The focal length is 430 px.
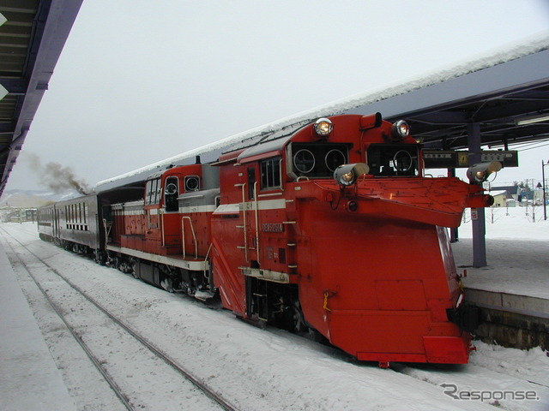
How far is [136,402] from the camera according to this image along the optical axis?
5242 mm

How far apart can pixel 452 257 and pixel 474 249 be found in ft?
12.3

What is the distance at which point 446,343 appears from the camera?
5.43m

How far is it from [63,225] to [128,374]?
24.1 m

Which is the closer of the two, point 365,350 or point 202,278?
point 365,350

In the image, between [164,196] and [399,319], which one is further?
[164,196]

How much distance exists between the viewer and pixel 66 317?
9.96 meters

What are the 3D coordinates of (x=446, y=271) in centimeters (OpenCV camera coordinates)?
(231, 88, 583)

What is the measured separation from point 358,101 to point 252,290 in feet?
19.1

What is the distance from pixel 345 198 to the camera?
5.41 meters

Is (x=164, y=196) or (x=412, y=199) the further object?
(x=164, y=196)

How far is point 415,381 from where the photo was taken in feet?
17.5

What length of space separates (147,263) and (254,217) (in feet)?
24.7

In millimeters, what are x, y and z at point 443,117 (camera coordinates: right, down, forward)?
(3899, -2034, 10031)

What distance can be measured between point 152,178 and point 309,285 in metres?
7.50

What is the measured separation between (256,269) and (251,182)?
1.50 meters

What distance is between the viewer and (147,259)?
506 inches

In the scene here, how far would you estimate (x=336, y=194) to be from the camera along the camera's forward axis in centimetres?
547

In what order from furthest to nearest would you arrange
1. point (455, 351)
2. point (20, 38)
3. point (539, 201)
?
point (539, 201), point (20, 38), point (455, 351)

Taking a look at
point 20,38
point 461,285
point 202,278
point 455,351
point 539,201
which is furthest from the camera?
point 539,201

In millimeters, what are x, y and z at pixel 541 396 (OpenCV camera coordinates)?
(3105, 2218, 5039)

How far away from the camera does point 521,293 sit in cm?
656

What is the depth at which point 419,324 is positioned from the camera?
5527mm
